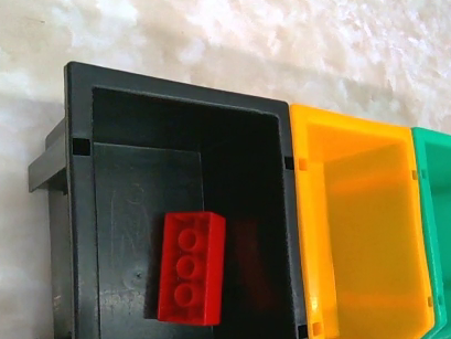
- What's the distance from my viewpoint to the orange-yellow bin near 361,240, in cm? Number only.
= 33.3
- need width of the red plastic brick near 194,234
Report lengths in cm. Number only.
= 3.6
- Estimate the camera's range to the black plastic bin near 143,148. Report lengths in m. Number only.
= 0.269
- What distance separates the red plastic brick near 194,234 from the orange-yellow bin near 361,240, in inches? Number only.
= 5.8
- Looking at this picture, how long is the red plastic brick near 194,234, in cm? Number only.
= 6.5
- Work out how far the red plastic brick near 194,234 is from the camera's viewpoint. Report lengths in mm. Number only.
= 253
